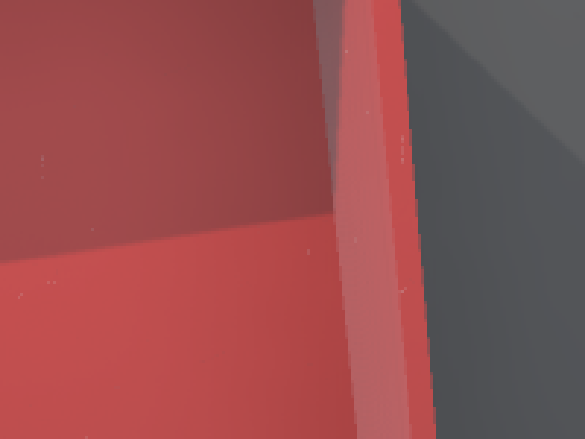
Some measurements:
Measured from the camera, the point at (343,355) is 19.1 cm away.
The distance between the lens and the point at (454,168) is 19.2 cm.
The point at (59,270) lies at roughly 17.7 cm from the camera.
As far as I can tell, the point at (10,21) is 16.7 cm from the camera.
Straight-line distance, the point at (10,21) to the point at (59,270): 4.3 cm.
